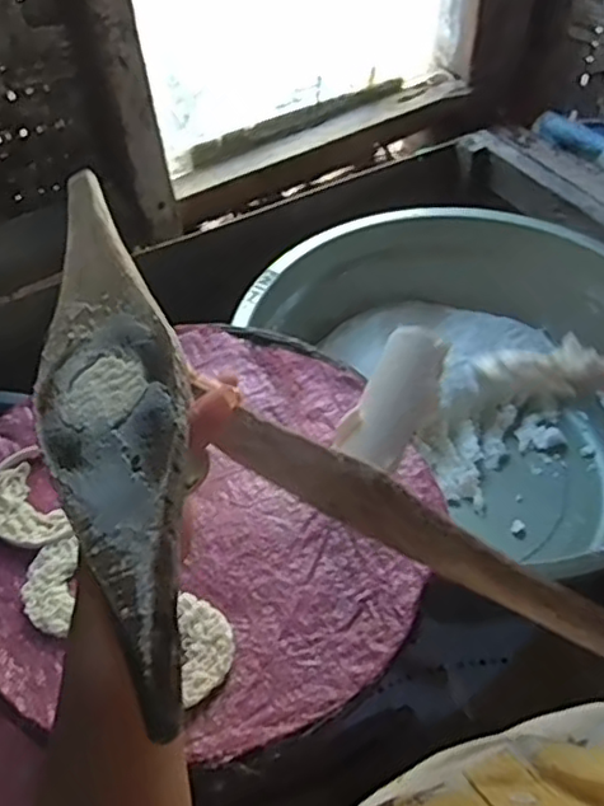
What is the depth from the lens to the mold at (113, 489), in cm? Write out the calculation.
Edge pixels: (80, 170), (168, 741)
Actual span across the line of sight ≈ 23.7 cm
Span in pixels = √((168 - 80)² + (741 - 170)²) = 578 px
Focal length ≈ 740 px
Depth = focal length × actual span / span in pixels = 740 × 23.7 / 578 = 30.3 cm
